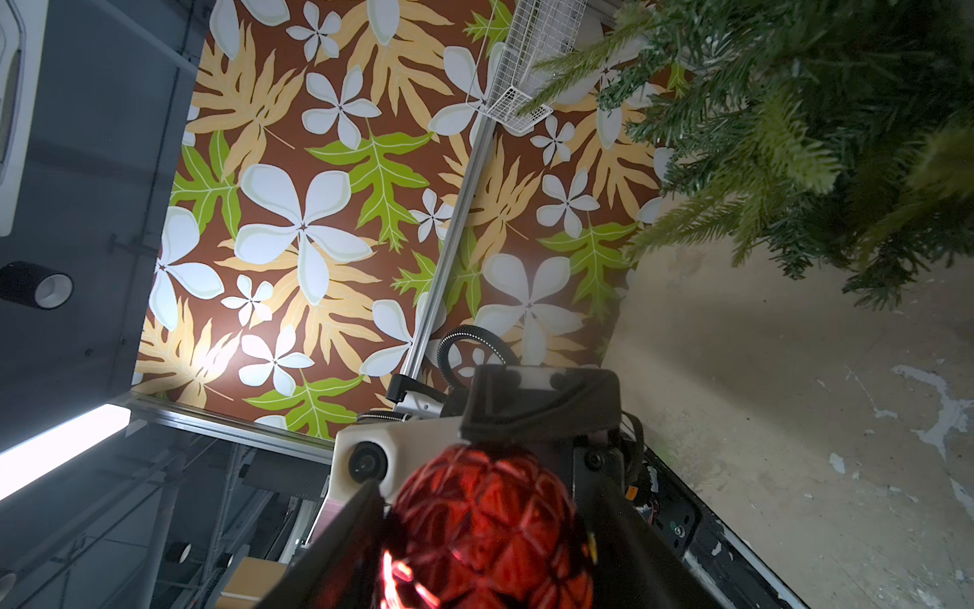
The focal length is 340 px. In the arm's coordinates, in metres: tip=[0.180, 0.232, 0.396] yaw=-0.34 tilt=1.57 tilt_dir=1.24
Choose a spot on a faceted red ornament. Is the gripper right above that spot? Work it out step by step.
Faceted red ornament: pixel (485, 538)
Where the gripper would land: (487, 498)
Error right in the picture ≈ 0.014 m
Error up in the picture ≈ -0.018 m
Picture right, in the arm's axes = (cos(yaw), sin(yaw)) = (cos(-0.34), sin(-0.34)) = (0.943, -0.333)
Picture up, in the arm's axes = (-sin(yaw), cos(yaw)) = (0.333, 0.943)
Move = error right × picture right + error up × picture up = 0.014 × (0.943, -0.333) + (-0.018) × (0.333, 0.943) = (0.007, -0.022) m
Target = tip + move = (0.180, 0.232) + (0.007, -0.022) = (0.187, 0.210) m
Length of the move = √(0.007² + (-0.022)²) = 0.023 m
Lined up (within 0.02 m)? 0.023 ≥ 0.02, so no
